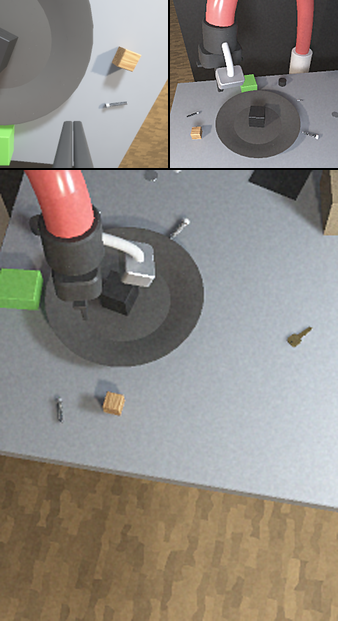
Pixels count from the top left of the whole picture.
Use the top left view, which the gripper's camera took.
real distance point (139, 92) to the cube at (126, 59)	85 mm
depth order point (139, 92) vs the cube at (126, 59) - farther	point (139, 92)
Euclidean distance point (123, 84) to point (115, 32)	87 mm
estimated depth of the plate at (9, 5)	182 mm
